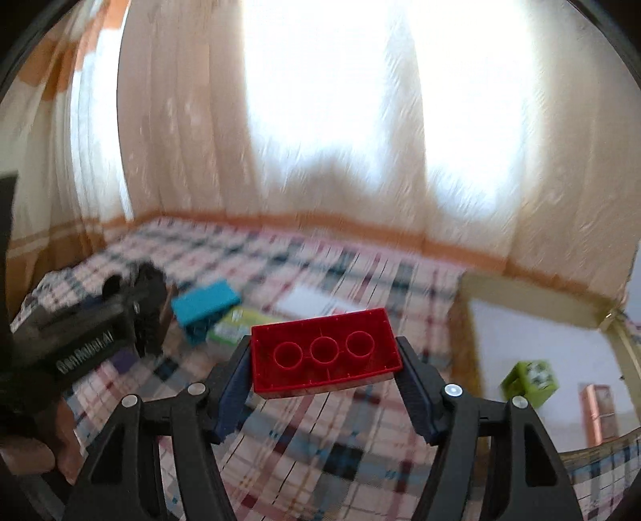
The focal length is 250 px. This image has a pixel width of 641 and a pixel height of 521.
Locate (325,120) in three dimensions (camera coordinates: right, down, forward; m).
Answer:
(0.003, -0.241, 0.327)

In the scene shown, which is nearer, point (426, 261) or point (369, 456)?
point (369, 456)

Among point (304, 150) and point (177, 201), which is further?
point (177, 201)

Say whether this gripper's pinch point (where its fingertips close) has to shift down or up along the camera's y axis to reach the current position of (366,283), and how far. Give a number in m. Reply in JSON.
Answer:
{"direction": "up", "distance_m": 0.028}

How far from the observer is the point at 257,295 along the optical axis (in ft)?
0.900

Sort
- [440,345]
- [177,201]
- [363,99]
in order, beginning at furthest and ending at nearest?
[177,201], [363,99], [440,345]

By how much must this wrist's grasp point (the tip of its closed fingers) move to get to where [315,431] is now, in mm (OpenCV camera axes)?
(-6, 70, 16)

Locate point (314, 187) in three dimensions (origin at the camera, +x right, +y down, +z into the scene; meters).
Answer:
(-0.014, -0.148, 0.393)

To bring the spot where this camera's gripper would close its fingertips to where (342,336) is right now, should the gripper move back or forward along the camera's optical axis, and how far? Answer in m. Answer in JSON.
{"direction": "back", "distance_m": 0.024}

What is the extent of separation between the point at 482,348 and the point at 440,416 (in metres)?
0.175

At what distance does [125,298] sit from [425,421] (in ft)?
0.557

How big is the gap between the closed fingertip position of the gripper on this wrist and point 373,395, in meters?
0.078

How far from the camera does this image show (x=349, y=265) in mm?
331

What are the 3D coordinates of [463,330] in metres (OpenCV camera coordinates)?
(0.117, 0.045, 0.178)

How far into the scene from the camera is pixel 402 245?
361 mm

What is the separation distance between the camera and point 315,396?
0.557 ft

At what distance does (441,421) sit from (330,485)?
3.98 inches

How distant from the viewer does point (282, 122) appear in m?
0.316

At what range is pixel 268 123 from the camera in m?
0.312

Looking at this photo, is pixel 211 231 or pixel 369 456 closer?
pixel 369 456

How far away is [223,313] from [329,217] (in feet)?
0.851

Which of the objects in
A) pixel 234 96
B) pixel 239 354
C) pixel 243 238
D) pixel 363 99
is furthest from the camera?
pixel 243 238

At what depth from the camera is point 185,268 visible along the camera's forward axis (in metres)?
0.325

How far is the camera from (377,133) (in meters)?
0.280

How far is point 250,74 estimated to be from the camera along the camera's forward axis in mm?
264

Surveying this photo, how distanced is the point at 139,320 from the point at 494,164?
1.300 ft

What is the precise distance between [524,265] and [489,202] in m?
0.125
